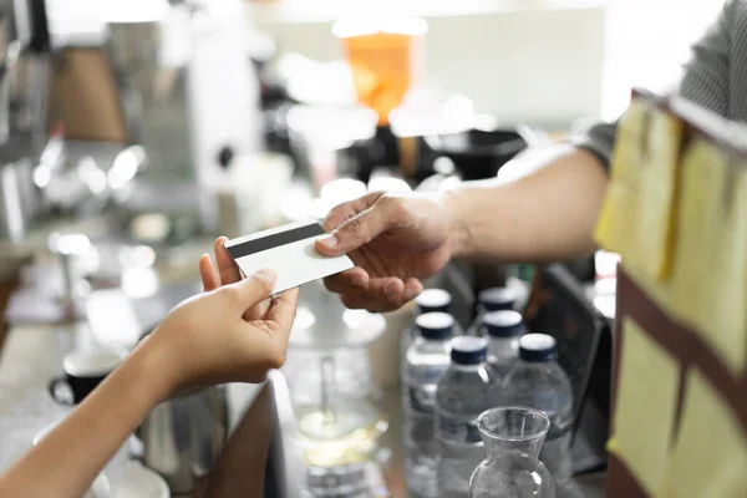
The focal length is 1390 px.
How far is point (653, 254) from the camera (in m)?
0.86
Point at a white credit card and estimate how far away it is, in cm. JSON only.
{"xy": [286, 254], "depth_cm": 110.1}
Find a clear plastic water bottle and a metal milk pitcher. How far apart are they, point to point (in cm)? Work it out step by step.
Clear plastic water bottle: at (544, 397), depth: about 119.3 cm
Metal milk pitcher: at (186, 437), depth: about 118.3 cm
Gap in the image plane: about 30.8 cm
Depth gap = 119.3 - 118.3 = 1.0 cm
Straight-line distance = sqrt(gap in the image plane^2 + depth gap^2) = sqrt(30.8^2 + 1.0^2) = 30.8 cm
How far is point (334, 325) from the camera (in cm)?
132.6
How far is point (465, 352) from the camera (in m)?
1.16
